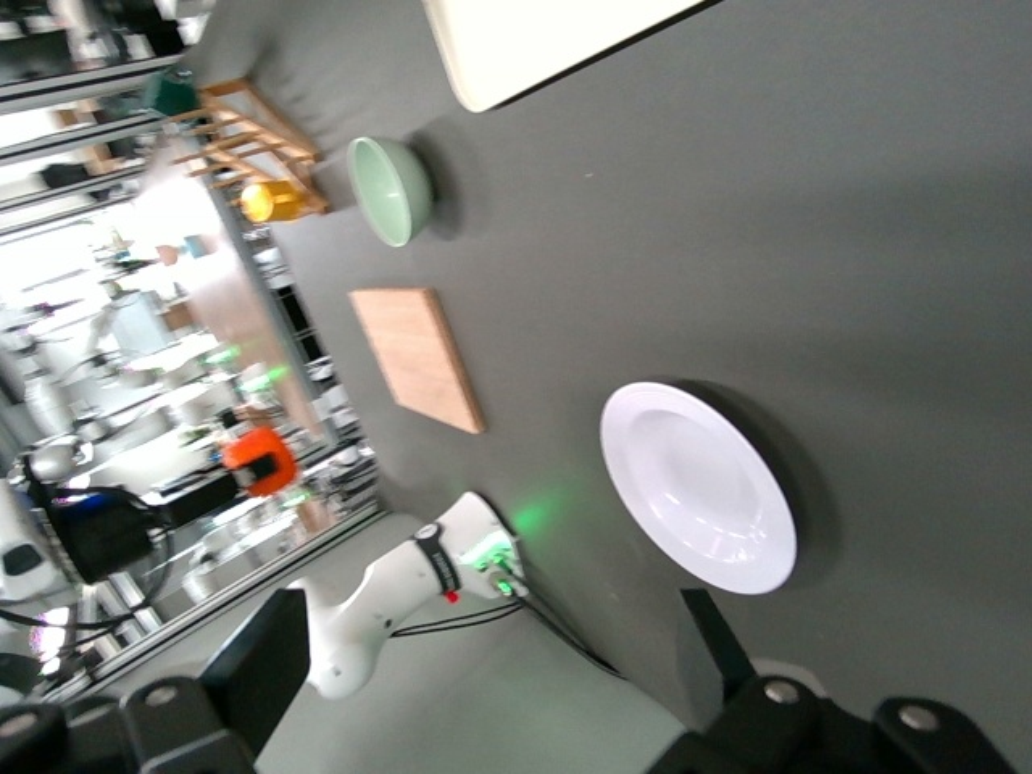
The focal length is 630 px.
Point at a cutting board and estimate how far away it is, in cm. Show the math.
Position in the image: (403, 321)
Endpoints: (390, 289), (442, 421)
Apparent span = √((442 − 390)² + (421 − 289)²) = 142 px
Actual span ≈ 24.2 cm
Depth = focal length × actual span / apparent span = 630 × 24.2 / 142 = 107.4 cm
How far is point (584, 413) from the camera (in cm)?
71.7
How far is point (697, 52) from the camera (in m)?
0.399
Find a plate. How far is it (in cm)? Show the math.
Position in the image: (694, 482)
Endpoints: (610, 399), (786, 576)
Apparent span = √((786 − 610)² + (576 − 399)²) = 250 px
Actual span ≈ 21.5 cm
Depth = focal length × actual span / apparent span = 630 × 21.5 / 250 = 54.2 cm
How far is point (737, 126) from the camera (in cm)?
40.0
